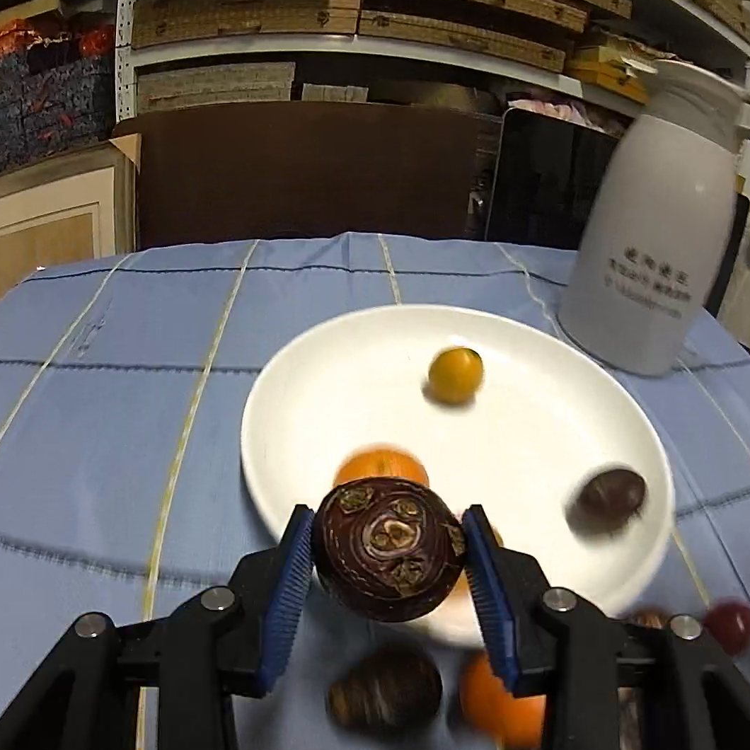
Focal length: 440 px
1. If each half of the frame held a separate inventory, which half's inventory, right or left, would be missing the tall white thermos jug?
left
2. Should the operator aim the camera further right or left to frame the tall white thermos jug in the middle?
right
